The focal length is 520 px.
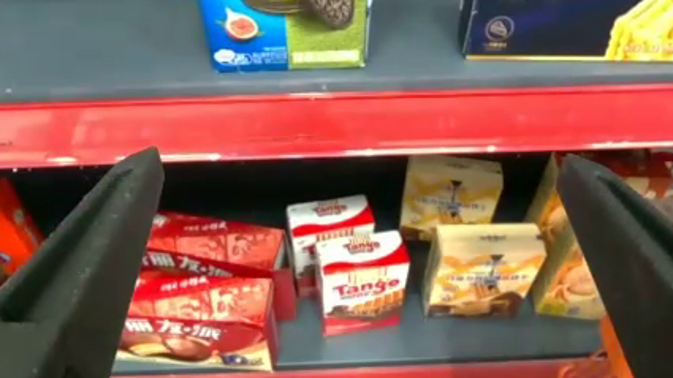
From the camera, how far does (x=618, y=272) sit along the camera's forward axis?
9.8cm

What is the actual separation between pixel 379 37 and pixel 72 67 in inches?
6.96

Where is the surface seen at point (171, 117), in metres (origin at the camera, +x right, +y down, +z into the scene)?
(-0.091, -0.039, 0.279)

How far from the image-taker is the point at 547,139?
11.57 inches

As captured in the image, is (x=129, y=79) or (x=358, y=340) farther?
(x=358, y=340)

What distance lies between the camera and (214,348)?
0.460 meters

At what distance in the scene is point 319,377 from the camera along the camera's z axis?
500 millimetres

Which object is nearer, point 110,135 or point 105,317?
point 105,317

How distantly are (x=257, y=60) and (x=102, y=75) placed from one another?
0.089 meters

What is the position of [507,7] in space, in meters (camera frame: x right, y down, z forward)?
(0.086, -0.092, 0.260)

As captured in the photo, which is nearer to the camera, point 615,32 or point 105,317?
point 105,317

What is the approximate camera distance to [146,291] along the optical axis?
1.338 feet

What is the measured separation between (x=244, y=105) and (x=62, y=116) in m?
0.100

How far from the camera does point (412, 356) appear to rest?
0.500 metres

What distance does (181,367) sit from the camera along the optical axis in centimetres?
48.0

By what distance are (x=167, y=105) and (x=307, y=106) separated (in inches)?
3.00

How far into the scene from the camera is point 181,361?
1.559 feet

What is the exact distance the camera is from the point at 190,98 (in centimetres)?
27.4

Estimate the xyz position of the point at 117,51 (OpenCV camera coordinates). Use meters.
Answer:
(-0.128, -0.080, 0.295)

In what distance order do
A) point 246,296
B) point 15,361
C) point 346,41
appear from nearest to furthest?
point 15,361 < point 346,41 < point 246,296

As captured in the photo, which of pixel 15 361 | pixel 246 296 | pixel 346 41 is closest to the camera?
pixel 15 361

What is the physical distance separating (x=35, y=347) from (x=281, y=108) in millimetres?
215

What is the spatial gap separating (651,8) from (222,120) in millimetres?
230
